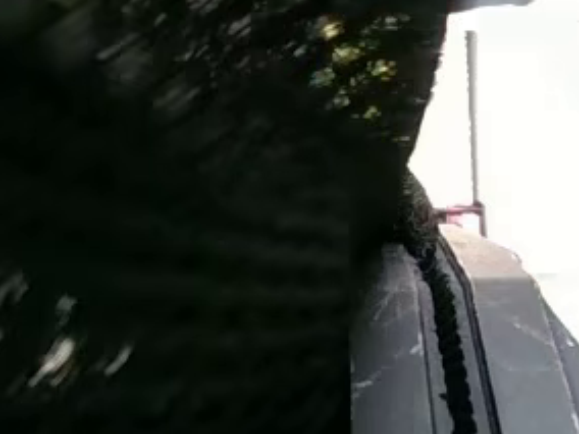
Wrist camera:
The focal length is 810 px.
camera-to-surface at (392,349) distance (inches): 3
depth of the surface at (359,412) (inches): 3
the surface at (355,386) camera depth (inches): 3
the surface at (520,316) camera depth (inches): 3
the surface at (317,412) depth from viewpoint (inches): 3
